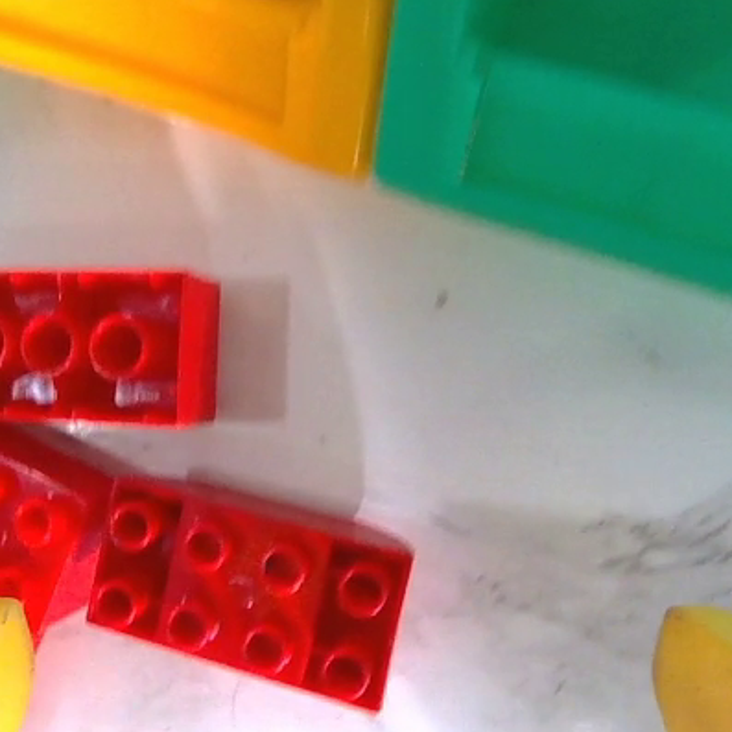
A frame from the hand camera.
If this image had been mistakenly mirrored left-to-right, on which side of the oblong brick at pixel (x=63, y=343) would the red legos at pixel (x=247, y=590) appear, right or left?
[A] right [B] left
B
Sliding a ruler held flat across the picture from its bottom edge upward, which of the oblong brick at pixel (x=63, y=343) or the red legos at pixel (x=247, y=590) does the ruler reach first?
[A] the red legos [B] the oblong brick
A
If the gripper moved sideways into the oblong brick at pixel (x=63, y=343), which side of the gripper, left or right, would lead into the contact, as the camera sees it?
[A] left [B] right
A
